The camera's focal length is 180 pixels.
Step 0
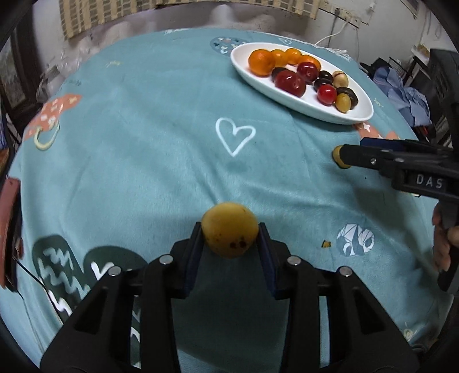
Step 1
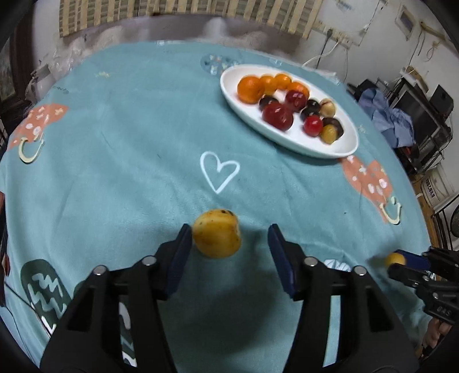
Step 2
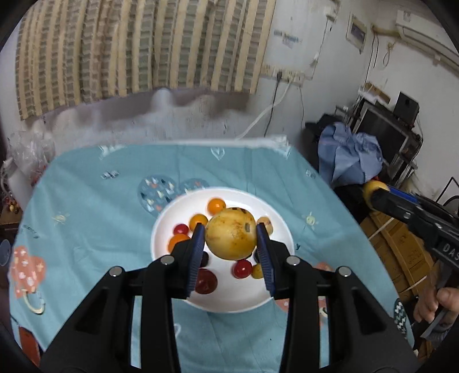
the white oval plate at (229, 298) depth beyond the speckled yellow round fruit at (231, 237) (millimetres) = 133
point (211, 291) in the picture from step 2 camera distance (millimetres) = 228
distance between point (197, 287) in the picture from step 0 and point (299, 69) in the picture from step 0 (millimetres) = 322
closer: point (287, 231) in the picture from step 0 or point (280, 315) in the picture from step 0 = point (280, 315) in the picture from step 0
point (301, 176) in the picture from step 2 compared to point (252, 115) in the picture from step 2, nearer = point (301, 176) in the picture from step 2
